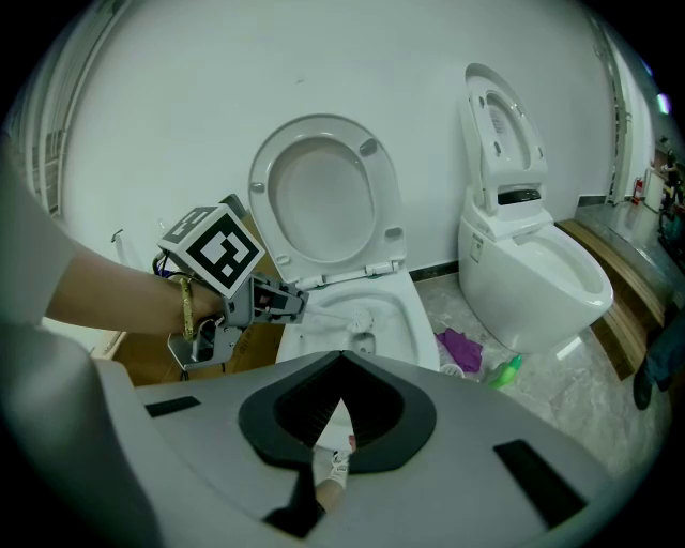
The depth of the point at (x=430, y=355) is 25.6 cm.
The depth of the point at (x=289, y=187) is 34.7 cm.
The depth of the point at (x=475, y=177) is 39.8 cm.
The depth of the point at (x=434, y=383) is 6.1 cm.
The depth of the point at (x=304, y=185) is 34.4 cm.
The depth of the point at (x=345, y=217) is 37.8 cm.
